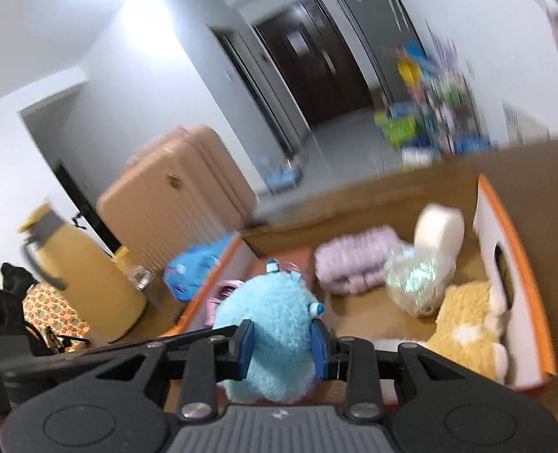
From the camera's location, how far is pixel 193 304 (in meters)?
0.312

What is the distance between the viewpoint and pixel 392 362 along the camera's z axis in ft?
0.270

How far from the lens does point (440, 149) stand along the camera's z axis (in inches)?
74.60

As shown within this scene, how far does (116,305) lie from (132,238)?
157 mm

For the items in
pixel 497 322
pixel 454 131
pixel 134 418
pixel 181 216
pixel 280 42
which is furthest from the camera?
pixel 280 42

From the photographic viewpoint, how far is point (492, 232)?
0.211 metres

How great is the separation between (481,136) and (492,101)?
17.03 inches

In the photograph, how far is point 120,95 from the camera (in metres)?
2.638

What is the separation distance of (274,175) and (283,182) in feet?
0.809

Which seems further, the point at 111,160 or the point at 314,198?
the point at 111,160

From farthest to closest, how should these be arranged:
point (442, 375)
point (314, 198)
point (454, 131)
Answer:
1. point (454, 131)
2. point (314, 198)
3. point (442, 375)

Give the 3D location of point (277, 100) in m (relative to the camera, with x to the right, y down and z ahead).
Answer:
(-0.028, -1.835, 3.874)

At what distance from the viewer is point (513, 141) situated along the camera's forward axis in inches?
38.34

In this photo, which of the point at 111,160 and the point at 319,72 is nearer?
the point at 111,160

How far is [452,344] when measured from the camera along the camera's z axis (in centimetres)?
14.4

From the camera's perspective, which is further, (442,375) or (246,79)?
(246,79)

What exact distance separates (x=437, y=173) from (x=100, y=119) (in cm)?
371.9

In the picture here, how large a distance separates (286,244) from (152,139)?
3043 mm

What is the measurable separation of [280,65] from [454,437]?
4.882 m

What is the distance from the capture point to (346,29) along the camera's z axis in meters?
3.517

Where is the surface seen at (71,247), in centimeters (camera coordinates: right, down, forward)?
(-39.4, 2.8, 44.0)

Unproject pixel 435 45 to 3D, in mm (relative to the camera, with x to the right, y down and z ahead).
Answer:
(1180, -1448, 1644)

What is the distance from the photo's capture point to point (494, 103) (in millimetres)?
1060
